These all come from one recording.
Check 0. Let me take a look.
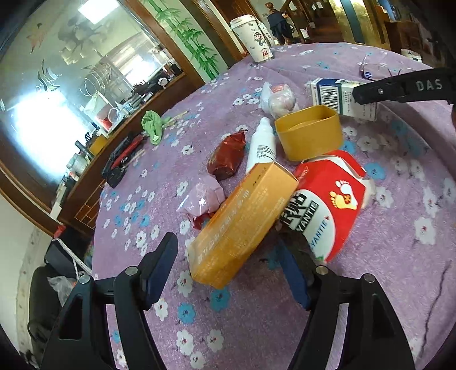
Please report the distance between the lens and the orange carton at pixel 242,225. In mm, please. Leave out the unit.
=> 108
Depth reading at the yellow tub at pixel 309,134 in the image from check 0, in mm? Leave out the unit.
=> 134
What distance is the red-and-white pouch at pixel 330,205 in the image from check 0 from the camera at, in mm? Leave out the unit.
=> 106
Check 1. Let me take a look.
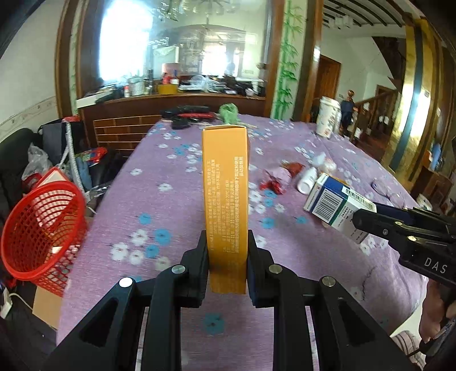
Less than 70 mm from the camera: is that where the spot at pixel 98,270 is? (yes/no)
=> No
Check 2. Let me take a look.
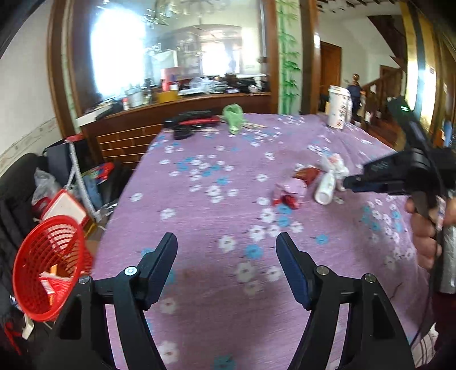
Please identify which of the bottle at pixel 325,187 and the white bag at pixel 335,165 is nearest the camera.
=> bottle
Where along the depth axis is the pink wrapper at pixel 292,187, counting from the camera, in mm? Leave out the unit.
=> 250
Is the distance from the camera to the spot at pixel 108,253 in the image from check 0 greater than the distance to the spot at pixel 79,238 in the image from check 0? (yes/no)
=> No
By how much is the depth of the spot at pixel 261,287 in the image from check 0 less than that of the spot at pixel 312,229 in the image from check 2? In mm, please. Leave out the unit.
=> 115
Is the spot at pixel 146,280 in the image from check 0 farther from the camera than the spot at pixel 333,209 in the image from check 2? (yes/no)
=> No
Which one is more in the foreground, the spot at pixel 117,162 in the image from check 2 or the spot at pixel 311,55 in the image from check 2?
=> spot at pixel 311,55 in the image from check 2
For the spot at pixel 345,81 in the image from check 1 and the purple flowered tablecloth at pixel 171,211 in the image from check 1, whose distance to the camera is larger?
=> spot at pixel 345,81 in the image from check 1
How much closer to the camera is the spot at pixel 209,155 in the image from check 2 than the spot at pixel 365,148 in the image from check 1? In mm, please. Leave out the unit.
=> 1904
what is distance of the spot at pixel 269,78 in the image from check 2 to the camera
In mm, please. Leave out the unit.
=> 778
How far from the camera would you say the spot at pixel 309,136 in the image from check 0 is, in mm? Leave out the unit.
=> 136
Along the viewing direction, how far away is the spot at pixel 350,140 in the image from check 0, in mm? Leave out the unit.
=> 150
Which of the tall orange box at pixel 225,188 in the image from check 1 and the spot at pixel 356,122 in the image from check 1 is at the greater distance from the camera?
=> spot at pixel 356,122 in the image from check 1
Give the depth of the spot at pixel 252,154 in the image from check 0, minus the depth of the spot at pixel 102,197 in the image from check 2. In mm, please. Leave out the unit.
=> -570
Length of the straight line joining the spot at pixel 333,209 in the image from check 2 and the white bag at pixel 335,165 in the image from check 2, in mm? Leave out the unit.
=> 115
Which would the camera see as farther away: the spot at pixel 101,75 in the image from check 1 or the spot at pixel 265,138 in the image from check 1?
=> spot at pixel 101,75 in the image from check 1
